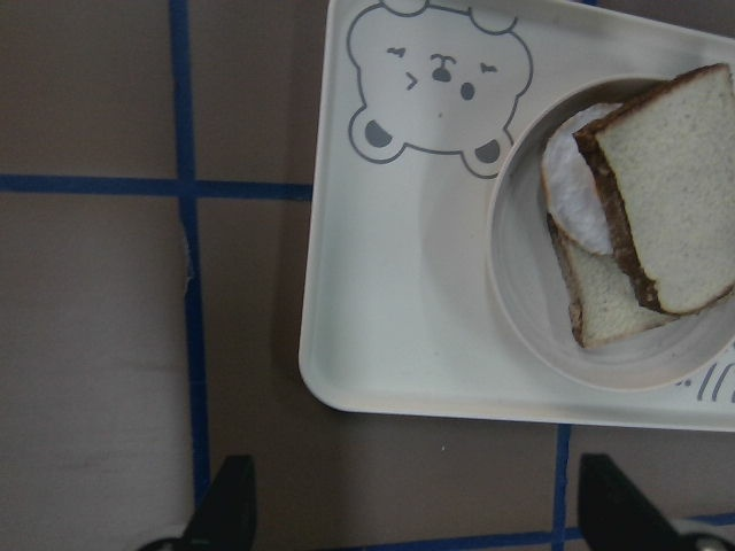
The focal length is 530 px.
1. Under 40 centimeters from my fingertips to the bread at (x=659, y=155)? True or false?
True.
